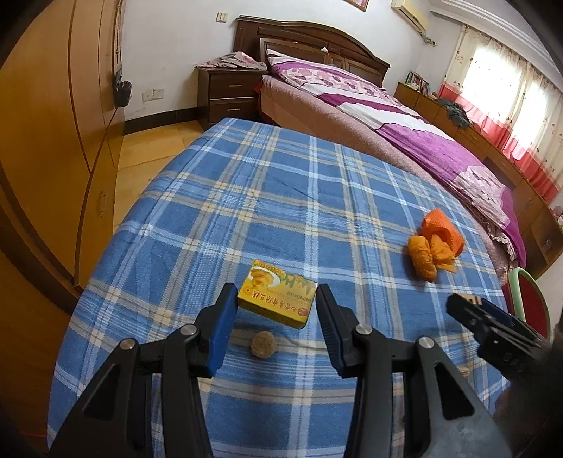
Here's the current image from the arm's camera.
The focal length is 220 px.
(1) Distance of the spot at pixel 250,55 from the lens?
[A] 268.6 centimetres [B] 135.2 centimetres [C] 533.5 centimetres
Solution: B
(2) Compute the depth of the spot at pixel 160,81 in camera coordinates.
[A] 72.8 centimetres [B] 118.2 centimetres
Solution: B
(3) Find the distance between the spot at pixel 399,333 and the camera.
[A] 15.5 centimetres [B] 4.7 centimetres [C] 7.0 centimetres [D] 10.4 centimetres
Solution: A
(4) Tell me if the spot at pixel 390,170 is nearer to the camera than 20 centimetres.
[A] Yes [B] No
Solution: B
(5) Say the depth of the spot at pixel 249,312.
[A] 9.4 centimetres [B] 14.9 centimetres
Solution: B
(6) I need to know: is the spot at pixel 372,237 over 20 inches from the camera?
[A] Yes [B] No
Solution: B
